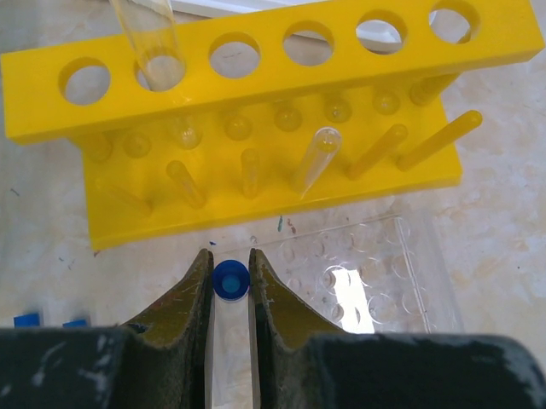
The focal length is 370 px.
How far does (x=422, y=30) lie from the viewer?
0.162 m

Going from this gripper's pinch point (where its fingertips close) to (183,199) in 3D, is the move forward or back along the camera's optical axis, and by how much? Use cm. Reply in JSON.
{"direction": "forward", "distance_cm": 7.1}

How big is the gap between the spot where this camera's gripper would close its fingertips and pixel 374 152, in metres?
0.089

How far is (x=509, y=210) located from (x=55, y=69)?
0.879 feet

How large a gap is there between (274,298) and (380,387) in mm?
63

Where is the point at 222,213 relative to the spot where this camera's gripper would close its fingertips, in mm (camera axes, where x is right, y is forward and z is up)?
(-15, 72, 16)

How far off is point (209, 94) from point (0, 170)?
0.562 ft

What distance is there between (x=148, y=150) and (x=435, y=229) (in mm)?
186

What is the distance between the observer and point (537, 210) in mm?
246

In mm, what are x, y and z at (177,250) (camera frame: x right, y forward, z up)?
(-59, 225, -29)

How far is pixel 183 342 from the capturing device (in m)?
0.059

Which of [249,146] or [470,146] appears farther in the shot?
[470,146]

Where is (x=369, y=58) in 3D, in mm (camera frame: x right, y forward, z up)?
(40, 158, 61)

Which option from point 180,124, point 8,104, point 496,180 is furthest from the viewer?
point 496,180

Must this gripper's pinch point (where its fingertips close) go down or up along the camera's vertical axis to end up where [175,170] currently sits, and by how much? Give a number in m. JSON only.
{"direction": "up", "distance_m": 0.037}

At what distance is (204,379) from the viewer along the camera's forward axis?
0.262ft

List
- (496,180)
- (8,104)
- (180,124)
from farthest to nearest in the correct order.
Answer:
(496,180)
(180,124)
(8,104)

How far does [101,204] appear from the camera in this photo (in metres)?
0.216

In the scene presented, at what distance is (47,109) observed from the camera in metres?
0.144

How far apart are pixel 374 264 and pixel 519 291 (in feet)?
0.295

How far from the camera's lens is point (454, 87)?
0.852ft

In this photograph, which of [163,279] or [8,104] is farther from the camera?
[163,279]

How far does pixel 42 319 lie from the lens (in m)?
0.211

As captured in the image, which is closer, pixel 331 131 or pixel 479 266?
pixel 331 131

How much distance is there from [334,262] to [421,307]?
0.190 feet

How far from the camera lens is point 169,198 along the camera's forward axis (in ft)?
0.718

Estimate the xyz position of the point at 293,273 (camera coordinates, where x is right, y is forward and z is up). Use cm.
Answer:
(1.2, 22.8, -4.2)
